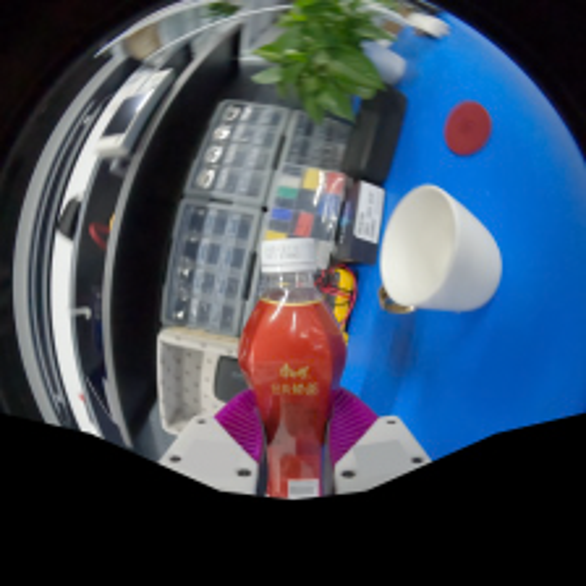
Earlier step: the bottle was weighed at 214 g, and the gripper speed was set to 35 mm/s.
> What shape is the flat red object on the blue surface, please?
Round
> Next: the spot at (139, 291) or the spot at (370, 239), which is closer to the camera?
The spot at (370, 239).
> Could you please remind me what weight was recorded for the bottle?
214 g
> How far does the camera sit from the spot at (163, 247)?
Approximately 20.5 in.
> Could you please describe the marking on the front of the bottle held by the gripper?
The bottle has gold-coloured writing on its front.
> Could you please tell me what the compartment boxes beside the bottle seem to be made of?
Clear plastic
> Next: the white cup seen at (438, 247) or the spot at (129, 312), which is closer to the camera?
The white cup seen at (438, 247).
